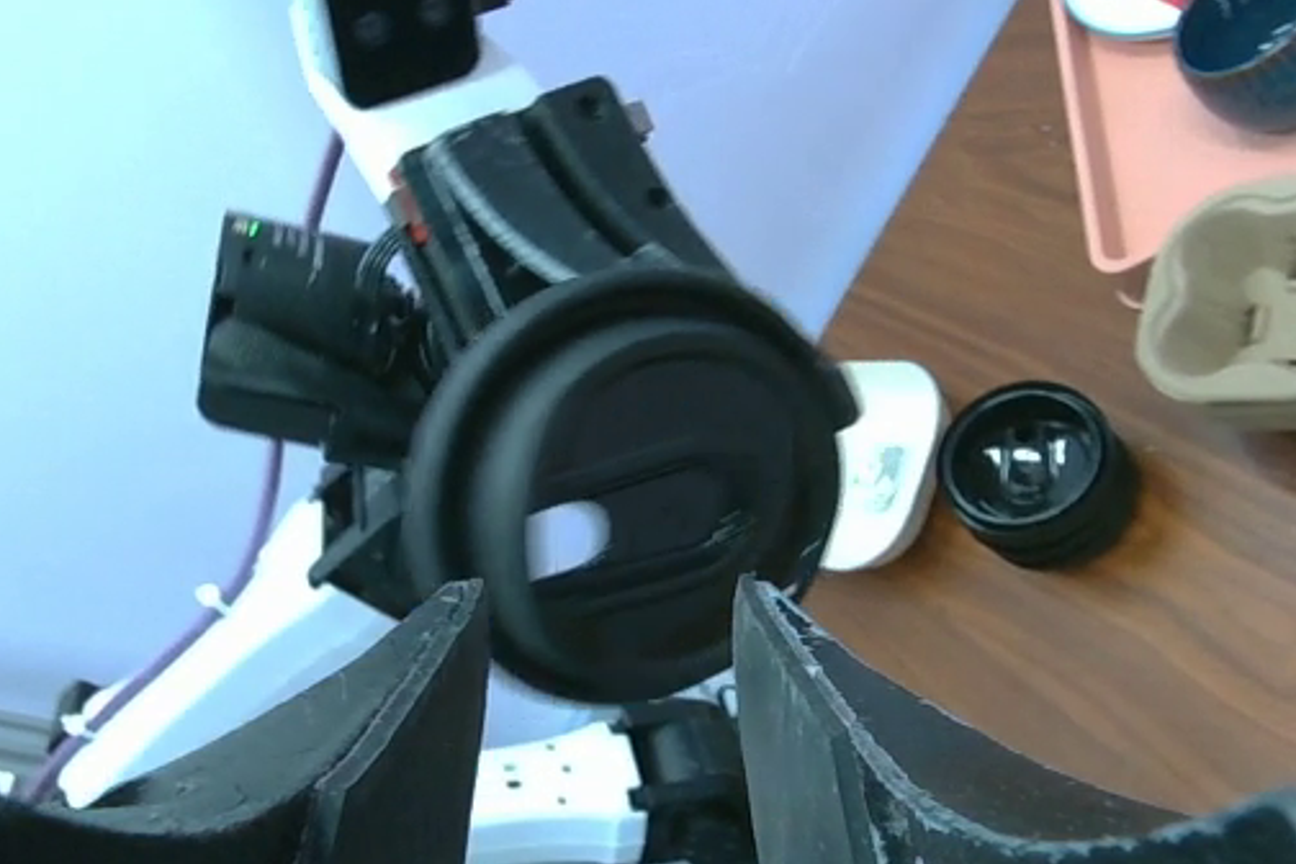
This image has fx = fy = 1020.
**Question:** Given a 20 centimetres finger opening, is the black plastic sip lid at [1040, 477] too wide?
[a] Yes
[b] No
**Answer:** [b] No

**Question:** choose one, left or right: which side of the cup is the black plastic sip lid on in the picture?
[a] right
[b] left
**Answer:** [b] left

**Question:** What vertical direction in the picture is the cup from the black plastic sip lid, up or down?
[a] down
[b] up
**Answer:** [b] up

